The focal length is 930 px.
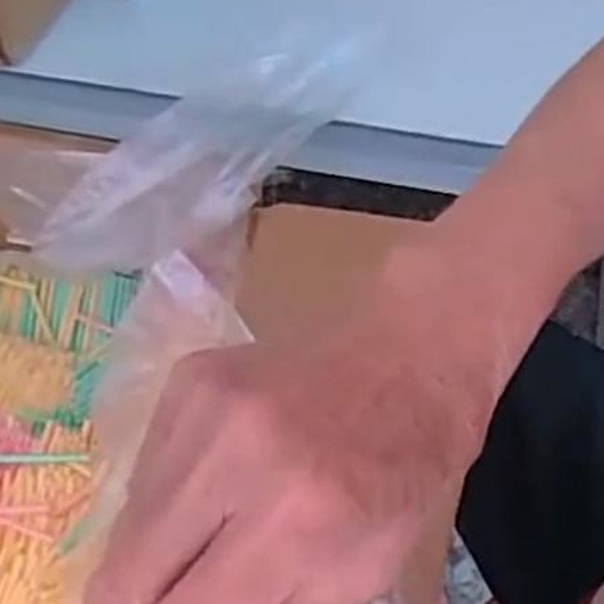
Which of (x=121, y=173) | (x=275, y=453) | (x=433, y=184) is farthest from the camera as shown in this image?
(x=433, y=184)

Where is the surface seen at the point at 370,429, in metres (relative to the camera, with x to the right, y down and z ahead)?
(0.017, 0.031, 0.220)

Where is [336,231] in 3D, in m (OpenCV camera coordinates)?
(0.018, -0.036, 0.474)

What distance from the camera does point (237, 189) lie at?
49.3 centimetres

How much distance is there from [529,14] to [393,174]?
117.4 centimetres

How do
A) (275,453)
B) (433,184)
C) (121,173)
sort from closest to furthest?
(275,453) < (121,173) < (433,184)

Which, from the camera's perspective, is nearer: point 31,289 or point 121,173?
point 121,173

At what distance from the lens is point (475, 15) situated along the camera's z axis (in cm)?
159.3

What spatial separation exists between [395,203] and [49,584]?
32.1 centimetres

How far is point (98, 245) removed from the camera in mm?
539

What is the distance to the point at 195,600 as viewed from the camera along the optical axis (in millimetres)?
198

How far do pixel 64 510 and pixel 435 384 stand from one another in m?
0.285

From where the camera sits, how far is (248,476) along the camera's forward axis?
0.204 metres

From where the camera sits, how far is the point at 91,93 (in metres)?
0.626

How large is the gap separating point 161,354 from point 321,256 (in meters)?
0.093

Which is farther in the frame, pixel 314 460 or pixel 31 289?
pixel 31 289

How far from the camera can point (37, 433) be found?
51.3 centimetres

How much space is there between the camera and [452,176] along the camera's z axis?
60.5 cm

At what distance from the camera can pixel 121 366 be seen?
426 mm

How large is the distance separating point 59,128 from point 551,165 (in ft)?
1.446

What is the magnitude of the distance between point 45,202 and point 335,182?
0.181 meters

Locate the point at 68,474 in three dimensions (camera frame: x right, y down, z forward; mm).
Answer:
(-120, 89, 479)
